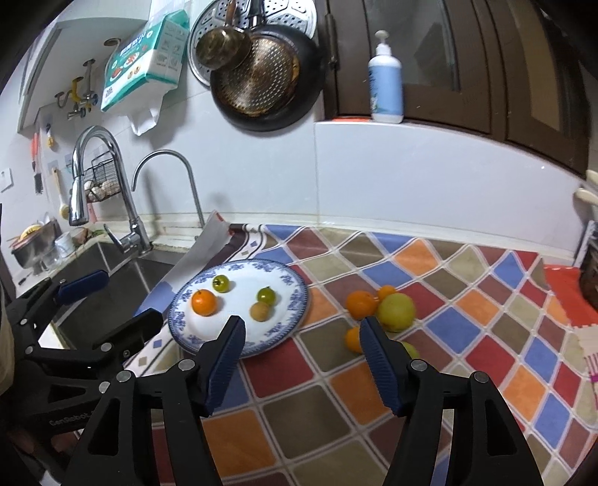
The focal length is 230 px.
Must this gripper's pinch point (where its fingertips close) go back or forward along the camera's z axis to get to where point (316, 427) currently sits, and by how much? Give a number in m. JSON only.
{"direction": "forward", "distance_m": 0.050}

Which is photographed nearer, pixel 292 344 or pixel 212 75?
pixel 292 344

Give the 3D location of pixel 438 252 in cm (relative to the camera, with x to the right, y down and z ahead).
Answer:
(25.7, -1.0, 38.2)

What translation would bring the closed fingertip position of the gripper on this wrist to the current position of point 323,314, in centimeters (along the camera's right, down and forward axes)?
(2.9, 4.3, 18.3)

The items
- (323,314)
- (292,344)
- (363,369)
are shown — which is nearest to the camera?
(363,369)

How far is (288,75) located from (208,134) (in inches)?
9.06

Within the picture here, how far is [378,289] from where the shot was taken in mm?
351

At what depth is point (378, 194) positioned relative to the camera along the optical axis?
1.324 ft

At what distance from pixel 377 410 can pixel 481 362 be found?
0.156 metres

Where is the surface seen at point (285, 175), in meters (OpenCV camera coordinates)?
(-0.033, -0.162, 0.437)

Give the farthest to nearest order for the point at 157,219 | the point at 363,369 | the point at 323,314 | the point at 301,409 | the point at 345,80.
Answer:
the point at 157,219 > the point at 345,80 > the point at 323,314 > the point at 363,369 > the point at 301,409

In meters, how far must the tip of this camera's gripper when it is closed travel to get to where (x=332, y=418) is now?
0.138

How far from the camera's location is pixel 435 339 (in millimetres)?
252

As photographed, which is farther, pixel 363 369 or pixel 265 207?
pixel 265 207

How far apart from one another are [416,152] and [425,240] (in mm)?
162

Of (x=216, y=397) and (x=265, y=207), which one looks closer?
(x=216, y=397)

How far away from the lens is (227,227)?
0.498 metres

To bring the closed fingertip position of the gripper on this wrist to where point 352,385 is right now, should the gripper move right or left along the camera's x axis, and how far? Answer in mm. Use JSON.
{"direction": "right", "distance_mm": 53}

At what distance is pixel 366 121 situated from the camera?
0.346 metres

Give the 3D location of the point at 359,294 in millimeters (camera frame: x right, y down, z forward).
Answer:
(76, 49, 295)

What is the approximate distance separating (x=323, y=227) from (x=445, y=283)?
10.00 inches

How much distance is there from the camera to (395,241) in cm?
40.6

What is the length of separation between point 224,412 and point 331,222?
0.383 metres

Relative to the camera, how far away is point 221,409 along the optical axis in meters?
0.195

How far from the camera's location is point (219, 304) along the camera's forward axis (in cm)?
33.7

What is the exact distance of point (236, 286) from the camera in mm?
373

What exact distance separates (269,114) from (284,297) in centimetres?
31.3
